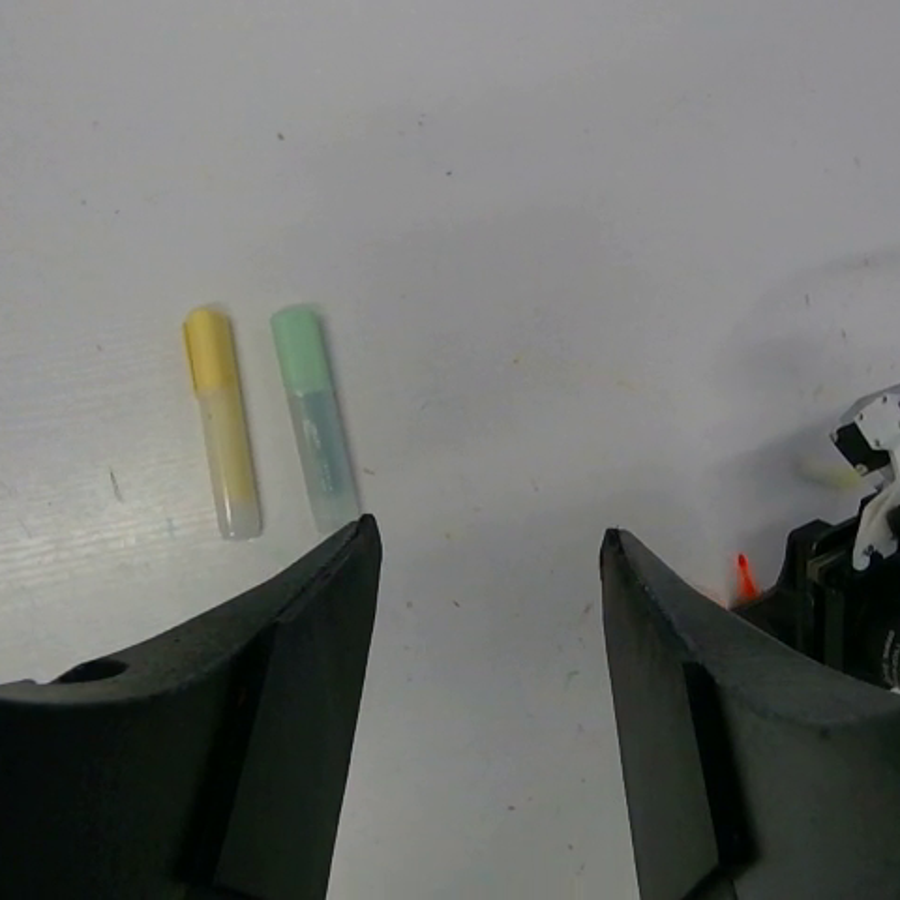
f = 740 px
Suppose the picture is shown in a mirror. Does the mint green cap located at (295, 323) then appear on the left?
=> No.
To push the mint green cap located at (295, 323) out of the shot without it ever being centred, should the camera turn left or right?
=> Right.
